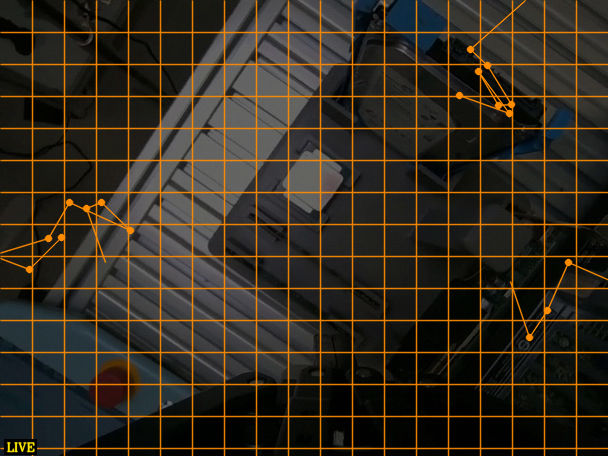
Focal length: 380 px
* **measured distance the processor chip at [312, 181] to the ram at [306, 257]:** 68 millimeters
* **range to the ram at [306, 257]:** 338 millimeters
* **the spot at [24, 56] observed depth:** 1026 millimeters
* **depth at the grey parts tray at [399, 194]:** 333 millimeters
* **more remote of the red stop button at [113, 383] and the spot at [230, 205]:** the spot at [230, 205]
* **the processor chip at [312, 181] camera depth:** 321 millimeters
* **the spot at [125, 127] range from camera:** 1203 millimeters
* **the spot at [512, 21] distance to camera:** 334 millimeters
